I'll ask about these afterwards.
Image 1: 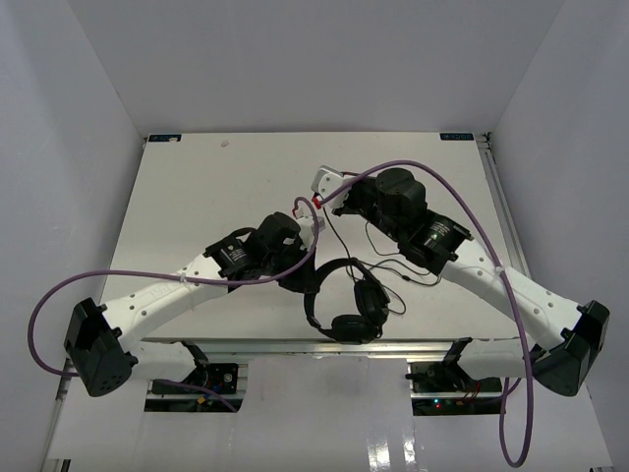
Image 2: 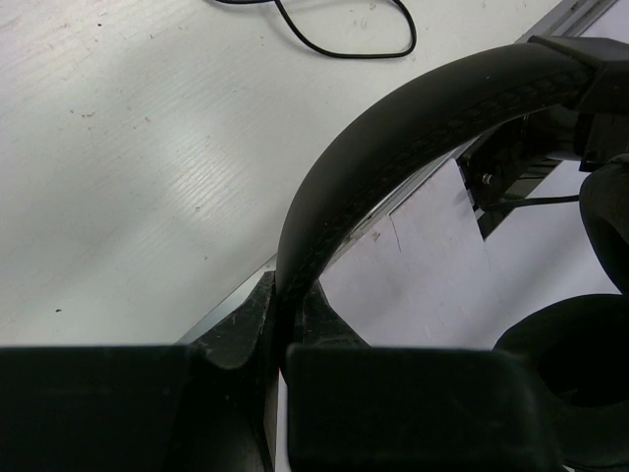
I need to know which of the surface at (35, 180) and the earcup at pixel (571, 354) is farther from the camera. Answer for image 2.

The surface at (35, 180).

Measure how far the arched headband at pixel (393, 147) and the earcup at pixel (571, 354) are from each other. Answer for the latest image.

~0.145 meters.

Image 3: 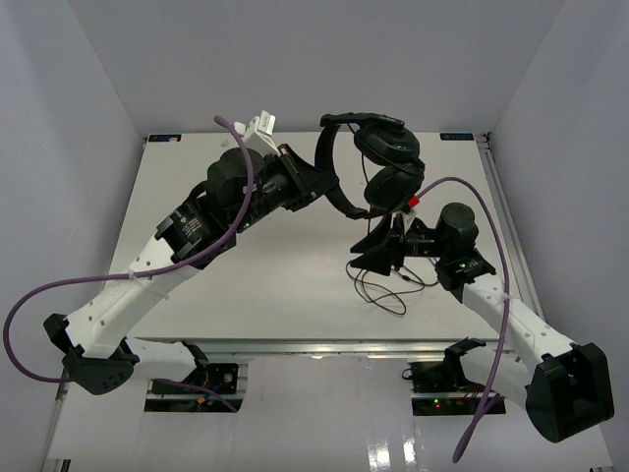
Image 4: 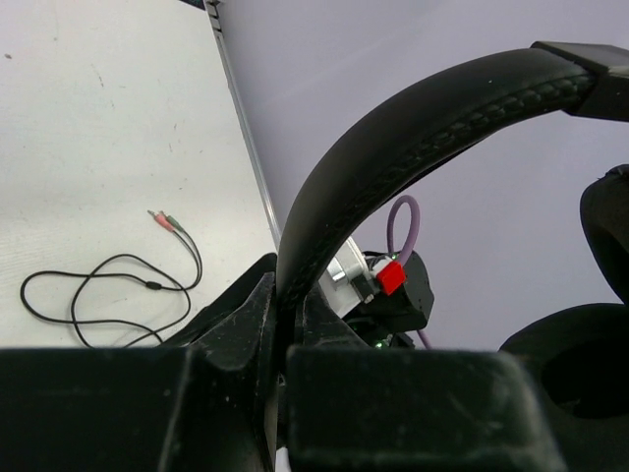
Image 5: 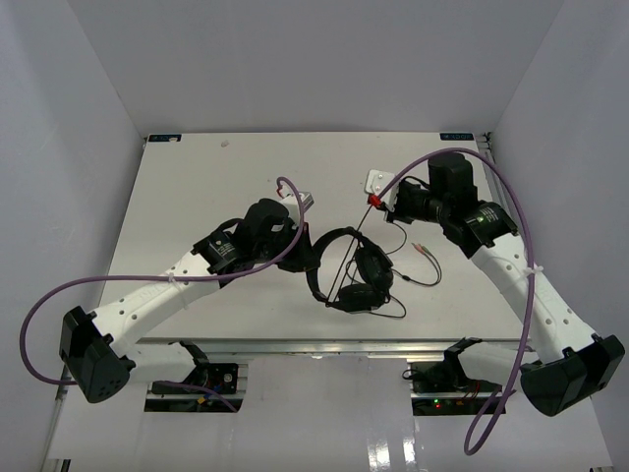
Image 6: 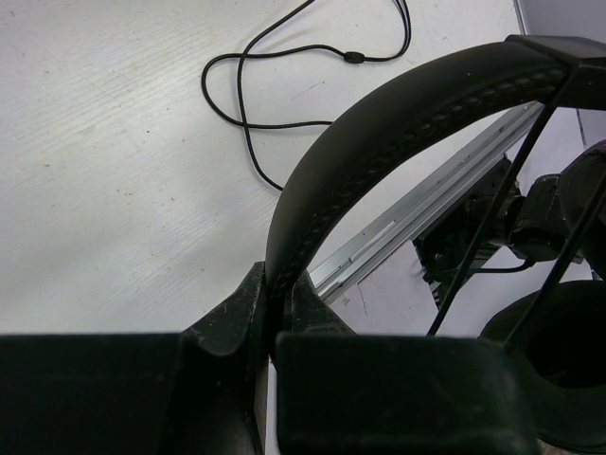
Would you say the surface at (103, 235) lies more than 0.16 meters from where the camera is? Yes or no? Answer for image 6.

Yes.

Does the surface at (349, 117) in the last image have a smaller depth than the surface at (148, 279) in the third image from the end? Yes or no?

Yes.

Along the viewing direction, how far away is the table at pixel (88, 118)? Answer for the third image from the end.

~0.531 meters.

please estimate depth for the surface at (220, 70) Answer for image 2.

~0.255 meters.

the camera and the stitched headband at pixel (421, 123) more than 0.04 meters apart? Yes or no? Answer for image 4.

Yes.

